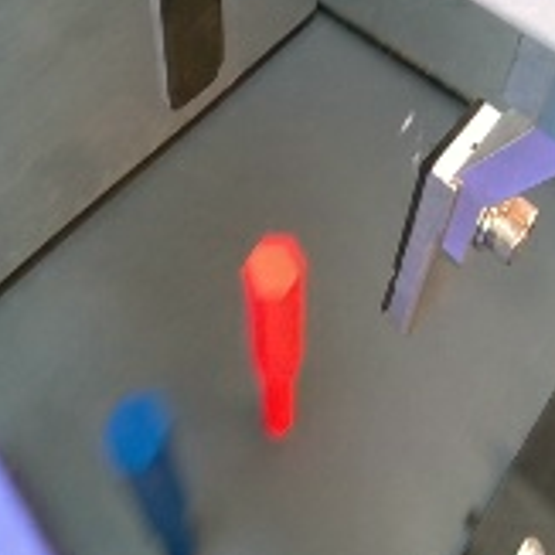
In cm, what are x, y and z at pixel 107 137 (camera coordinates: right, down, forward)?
(-11.7, -7.2, 36.2)

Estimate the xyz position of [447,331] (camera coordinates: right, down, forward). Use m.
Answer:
(0.099, 0.024, 0.316)

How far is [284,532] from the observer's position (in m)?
0.26

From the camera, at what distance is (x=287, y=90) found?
42.1 cm

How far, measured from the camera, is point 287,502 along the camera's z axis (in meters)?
0.27

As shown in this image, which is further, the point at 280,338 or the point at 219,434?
the point at 219,434

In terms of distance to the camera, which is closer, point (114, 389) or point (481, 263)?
point (114, 389)

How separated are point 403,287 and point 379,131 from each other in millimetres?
283

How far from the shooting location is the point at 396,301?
13.5cm

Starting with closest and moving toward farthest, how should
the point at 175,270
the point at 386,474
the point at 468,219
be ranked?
the point at 468,219
the point at 386,474
the point at 175,270

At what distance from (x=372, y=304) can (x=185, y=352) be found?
0.11 m

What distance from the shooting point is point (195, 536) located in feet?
0.86

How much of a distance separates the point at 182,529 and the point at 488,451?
16.1 centimetres

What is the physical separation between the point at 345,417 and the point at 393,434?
2.6 cm

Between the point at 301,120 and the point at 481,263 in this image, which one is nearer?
the point at 481,263

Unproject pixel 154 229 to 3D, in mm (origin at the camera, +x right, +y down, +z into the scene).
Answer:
(-82, -24, 355)

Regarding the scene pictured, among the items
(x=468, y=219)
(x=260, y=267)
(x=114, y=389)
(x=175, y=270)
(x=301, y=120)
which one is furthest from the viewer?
(x=301, y=120)

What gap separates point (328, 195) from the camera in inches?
14.47

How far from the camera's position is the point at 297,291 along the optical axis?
218mm

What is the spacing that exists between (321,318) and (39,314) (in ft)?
0.57

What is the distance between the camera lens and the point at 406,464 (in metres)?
0.28

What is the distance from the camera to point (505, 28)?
0.39 m

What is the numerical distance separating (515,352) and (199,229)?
0.20 metres
